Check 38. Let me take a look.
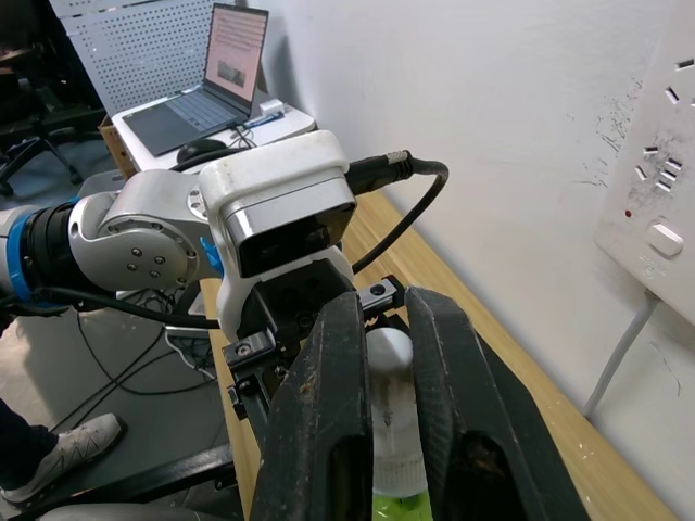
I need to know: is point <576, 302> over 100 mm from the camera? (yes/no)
yes
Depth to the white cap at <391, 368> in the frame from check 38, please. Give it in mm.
Approximately 90 mm.
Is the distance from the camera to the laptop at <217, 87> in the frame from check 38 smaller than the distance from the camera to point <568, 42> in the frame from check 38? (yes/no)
no
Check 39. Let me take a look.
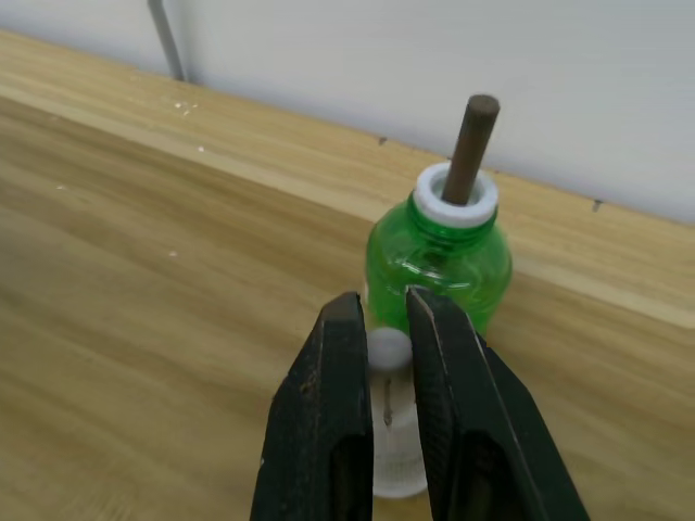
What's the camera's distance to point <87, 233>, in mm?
Roughly 171 mm.
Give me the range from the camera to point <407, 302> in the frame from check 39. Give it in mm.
64 mm, roughly.
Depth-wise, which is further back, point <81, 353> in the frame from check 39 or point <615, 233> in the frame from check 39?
Point <615, 233> in the frame from check 39 is farther.
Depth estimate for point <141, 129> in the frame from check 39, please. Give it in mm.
Approximately 213 mm.
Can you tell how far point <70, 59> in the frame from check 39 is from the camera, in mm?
Its depth is about 246 mm.
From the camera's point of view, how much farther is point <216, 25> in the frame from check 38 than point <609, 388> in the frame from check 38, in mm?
by 632 mm
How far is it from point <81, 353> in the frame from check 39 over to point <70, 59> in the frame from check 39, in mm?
It's about 198 mm.
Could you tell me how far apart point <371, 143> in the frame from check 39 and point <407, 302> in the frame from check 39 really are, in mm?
It comes to 152 mm.
